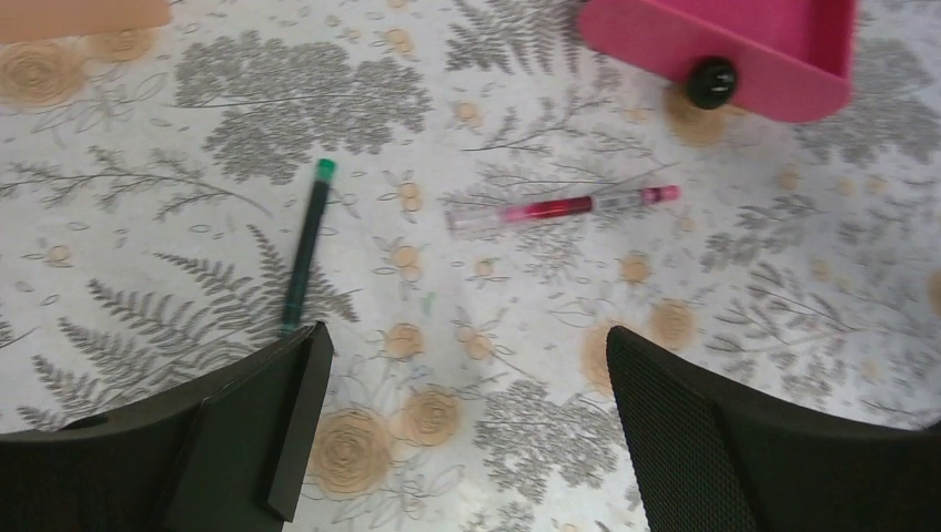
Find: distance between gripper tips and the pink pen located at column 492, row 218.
approx. 0.12 m

